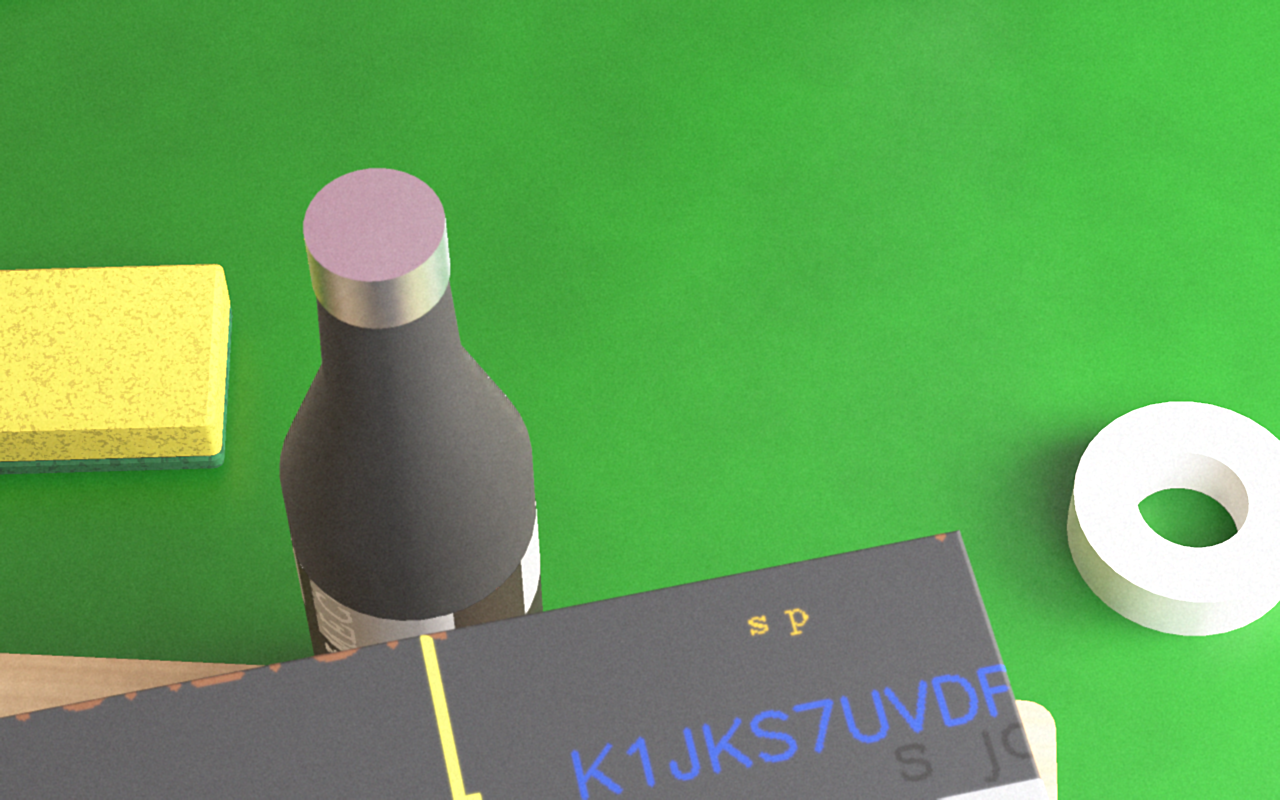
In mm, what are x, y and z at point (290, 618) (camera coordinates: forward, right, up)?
(845, -99, -62)

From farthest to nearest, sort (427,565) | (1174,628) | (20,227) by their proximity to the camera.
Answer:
(20,227)
(1174,628)
(427,565)

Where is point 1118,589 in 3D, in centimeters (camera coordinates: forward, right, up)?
(83.6, 13.4, -5.3)

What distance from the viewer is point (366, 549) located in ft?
2.263

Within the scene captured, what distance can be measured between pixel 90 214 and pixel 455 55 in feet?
0.419

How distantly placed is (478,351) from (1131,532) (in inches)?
7.94

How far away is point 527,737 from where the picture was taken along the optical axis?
1.656ft

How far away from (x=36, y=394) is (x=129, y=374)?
0.088 ft

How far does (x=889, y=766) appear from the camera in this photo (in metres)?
0.501

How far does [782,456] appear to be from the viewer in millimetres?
874

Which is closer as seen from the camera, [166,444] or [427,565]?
[427,565]

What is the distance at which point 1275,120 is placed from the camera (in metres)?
0.943

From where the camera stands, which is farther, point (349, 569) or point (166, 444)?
point (166, 444)

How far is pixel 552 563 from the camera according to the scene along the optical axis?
0.855 meters

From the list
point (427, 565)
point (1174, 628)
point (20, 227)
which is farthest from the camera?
point (20, 227)

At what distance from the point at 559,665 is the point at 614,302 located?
1.314 ft

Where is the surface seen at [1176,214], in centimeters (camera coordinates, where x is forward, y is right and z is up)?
(92.3, 16.6, 5.7)

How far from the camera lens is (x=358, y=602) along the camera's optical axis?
0.709 metres

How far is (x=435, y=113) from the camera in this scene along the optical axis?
947 mm

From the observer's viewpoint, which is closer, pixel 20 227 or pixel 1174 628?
pixel 1174 628

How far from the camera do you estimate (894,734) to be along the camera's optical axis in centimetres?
50.5

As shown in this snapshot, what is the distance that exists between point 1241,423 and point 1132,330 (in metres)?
0.056

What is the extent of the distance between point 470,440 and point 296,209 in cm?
26.4
